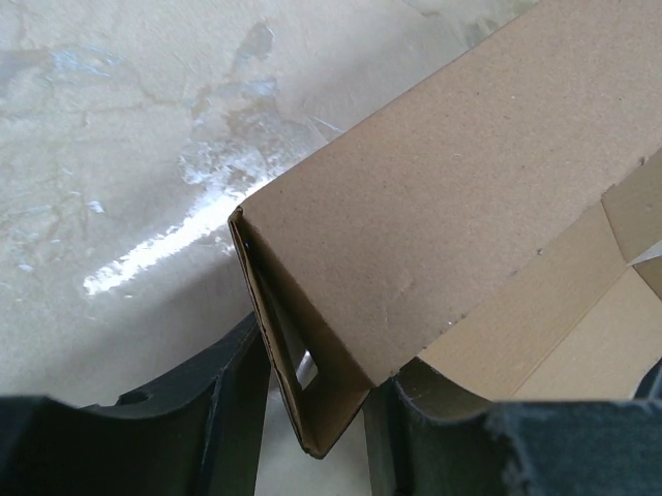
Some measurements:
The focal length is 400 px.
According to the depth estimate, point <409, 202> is 9 centimetres from the camera.
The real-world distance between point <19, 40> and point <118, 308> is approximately 10 centimetres.
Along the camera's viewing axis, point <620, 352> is 22 centimetres out.
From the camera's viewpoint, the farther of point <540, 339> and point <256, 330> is point <540, 339>.
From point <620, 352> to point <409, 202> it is 20 centimetres.
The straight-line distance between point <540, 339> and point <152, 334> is 18 centimetres.
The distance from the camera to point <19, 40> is 15 centimetres.
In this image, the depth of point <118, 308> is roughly 15 centimetres.
